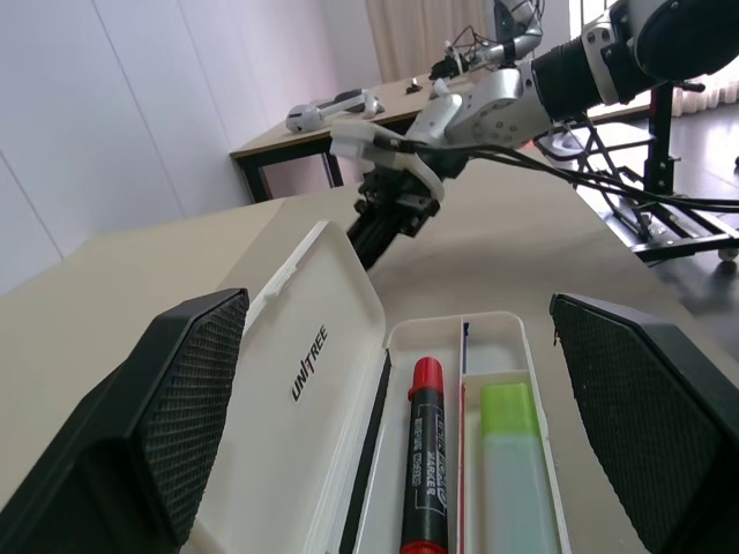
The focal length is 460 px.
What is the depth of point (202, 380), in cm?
7.6
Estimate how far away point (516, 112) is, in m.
0.351
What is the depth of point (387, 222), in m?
0.389
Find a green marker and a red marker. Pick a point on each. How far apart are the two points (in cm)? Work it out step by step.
Green marker: at (512, 473), depth ≈ 19.7 cm
Red marker: at (426, 462), depth ≈ 20.5 cm
Offset in the image plane ≈ 3.6 cm
Depth offset = 20.5 - 19.7 = 0.8 cm
Straight-line distance = √(offset in the image plane² + depth offset²) = √(3.6² + 0.8²) = 3.7 cm
